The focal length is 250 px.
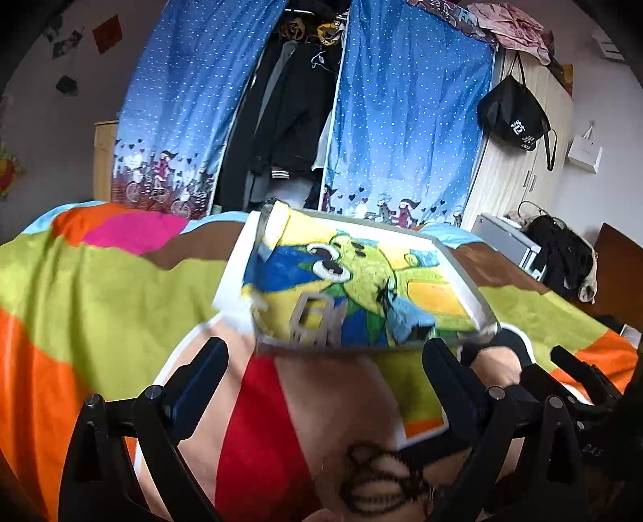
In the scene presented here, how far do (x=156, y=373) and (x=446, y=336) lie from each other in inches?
13.62

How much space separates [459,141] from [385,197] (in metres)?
0.413

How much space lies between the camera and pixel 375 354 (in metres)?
0.248

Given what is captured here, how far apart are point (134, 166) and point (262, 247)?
1.015 meters

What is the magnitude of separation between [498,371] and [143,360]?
1.473ft

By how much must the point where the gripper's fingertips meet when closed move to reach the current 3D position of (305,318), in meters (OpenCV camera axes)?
(-0.019, 0.018, 0.137)

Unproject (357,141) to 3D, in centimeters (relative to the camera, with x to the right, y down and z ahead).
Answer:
(13.0, -48.9, 83.7)

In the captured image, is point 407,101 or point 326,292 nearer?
point 326,292

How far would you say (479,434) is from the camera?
5.3 centimetres

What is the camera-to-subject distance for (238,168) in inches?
34.68

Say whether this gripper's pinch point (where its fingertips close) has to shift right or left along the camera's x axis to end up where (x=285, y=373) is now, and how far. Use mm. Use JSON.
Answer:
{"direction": "left", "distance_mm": 37}

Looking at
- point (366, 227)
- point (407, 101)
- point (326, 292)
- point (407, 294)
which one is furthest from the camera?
point (407, 101)

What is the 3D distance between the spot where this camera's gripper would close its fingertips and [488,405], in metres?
0.091

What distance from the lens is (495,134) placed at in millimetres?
787

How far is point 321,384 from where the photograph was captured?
0.749 feet

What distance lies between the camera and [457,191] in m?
0.891

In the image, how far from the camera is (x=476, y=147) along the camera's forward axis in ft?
2.719

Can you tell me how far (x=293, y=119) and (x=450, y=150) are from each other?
631 mm

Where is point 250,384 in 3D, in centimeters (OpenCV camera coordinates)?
(-6.9, 11.0, 21.2)

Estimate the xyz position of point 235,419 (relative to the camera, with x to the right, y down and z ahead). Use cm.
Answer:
(-8.0, 13.6, 18.5)

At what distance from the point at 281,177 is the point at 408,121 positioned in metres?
0.593

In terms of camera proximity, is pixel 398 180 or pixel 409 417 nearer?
pixel 409 417

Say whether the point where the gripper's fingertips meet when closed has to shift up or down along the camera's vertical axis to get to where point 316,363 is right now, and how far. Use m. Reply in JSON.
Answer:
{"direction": "down", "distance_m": 0.060}

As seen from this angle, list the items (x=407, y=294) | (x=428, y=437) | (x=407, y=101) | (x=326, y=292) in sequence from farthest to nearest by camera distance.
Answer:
(x=407, y=101)
(x=407, y=294)
(x=326, y=292)
(x=428, y=437)

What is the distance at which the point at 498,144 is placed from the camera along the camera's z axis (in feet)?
2.764

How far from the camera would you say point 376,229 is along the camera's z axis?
441mm

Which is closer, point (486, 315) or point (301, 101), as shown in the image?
point (486, 315)
